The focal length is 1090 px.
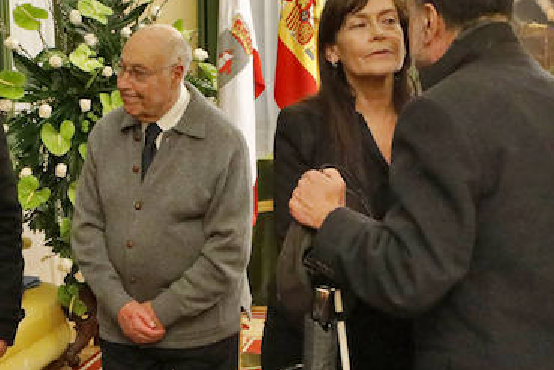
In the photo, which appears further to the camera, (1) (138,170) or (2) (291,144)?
(1) (138,170)

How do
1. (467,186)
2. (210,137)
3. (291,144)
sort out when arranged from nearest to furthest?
(467,186)
(291,144)
(210,137)

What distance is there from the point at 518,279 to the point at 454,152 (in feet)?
0.87

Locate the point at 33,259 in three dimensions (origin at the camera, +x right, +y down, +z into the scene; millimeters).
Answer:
(-1769, 544, 7857)

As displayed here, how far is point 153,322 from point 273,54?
19.0 feet

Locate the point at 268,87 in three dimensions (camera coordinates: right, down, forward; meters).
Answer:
(-0.07, -0.81, 9.15)

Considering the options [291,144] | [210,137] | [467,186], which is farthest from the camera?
[210,137]

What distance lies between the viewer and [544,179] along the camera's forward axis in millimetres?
2009

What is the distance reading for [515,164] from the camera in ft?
6.55

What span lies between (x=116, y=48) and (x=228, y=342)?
96.4 inches

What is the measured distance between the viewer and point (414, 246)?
1984 mm

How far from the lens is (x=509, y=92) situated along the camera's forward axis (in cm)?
204

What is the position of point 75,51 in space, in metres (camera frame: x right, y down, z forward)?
(-1.02, -0.68, 5.52)

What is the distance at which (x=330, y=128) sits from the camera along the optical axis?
275cm

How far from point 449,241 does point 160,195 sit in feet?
5.38

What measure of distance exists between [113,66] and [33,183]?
2.40 feet

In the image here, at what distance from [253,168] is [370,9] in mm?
4958

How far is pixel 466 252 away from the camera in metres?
1.97

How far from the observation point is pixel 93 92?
18.3 feet

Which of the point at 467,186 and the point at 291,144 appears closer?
the point at 467,186

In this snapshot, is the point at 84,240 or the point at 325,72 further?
the point at 84,240

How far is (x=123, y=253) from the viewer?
3.51m

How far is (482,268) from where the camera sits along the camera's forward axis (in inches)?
79.8
